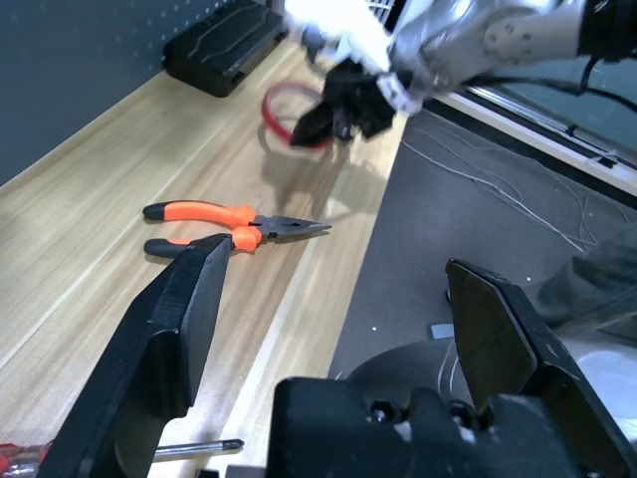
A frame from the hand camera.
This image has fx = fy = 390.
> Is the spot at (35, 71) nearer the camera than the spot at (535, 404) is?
no
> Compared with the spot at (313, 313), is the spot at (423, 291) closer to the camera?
no
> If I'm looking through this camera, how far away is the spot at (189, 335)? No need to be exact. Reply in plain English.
The range from the camera to the spot at (189, 335) is 84mm.
